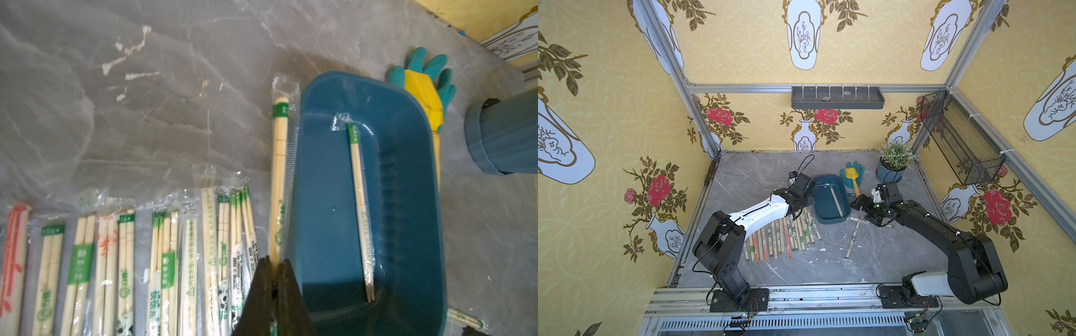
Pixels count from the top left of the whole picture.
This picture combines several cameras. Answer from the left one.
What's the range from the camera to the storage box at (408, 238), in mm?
213 mm or so.
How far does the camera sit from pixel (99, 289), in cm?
14.3 cm or so.
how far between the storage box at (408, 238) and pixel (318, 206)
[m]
About 0.106 m apart.
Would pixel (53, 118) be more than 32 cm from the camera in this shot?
no
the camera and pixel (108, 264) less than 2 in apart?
no
